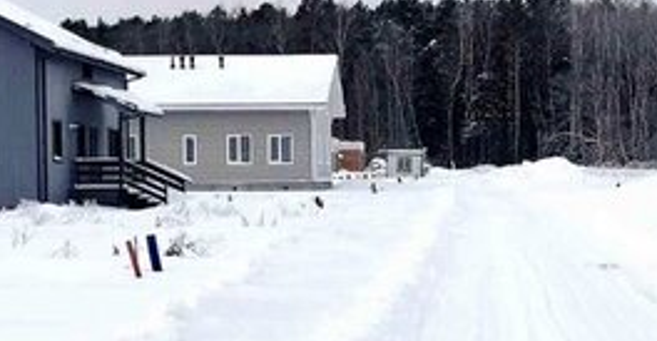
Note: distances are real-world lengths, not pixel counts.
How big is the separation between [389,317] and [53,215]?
1798cm

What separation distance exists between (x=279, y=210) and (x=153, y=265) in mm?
14533

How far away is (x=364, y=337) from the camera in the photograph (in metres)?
9.07

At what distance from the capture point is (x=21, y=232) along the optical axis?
813 inches

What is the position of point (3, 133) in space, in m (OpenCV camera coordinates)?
(-9.25, -1.05, 31.62)

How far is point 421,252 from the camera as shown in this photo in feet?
55.1

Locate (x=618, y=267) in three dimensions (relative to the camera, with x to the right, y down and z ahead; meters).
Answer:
(4.18, 1.40, 14.89)

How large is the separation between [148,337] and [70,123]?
2647 cm

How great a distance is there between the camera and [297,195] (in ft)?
135

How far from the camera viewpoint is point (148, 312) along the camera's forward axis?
10.9 meters

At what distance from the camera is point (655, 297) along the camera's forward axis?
464 inches

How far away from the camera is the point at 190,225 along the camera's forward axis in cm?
2310

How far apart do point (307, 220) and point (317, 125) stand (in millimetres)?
25406

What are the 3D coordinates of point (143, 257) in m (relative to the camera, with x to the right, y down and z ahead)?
(-2.79, 1.33, 16.45)

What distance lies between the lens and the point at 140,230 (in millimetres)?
22364

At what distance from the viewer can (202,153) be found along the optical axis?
162ft
